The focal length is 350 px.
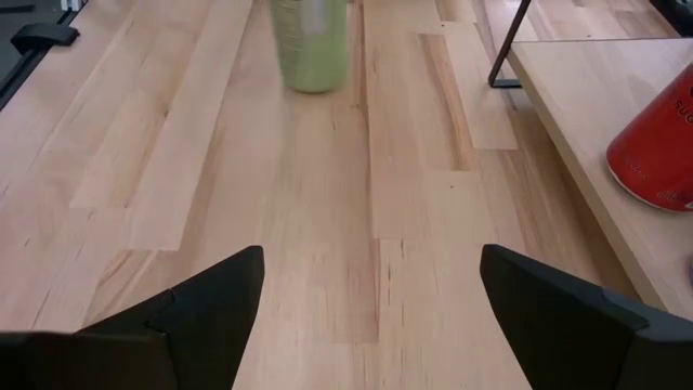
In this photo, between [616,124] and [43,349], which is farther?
[616,124]

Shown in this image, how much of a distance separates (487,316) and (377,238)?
0.089 metres

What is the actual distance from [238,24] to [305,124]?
0.177 meters

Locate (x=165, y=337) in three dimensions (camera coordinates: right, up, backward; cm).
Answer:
(-3.0, -2.3, -5.8)

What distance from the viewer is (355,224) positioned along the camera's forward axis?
263 mm

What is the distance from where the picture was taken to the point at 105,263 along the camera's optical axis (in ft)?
0.783

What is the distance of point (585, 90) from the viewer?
0.944 feet

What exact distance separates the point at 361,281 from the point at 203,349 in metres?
0.174

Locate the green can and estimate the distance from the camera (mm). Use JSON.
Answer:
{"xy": [311, 43], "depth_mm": 299}

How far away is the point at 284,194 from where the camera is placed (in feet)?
0.904

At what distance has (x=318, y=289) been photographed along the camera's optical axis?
234 millimetres

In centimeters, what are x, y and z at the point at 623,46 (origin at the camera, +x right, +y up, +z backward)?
(26.0, 14.2, -32.6)

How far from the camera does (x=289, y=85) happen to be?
34.0 centimetres

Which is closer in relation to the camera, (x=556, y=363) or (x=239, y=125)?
(x=556, y=363)

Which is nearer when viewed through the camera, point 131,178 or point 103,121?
point 131,178

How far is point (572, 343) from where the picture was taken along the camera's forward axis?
0.231ft

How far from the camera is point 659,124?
0.201 m

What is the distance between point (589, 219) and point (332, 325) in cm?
21.4
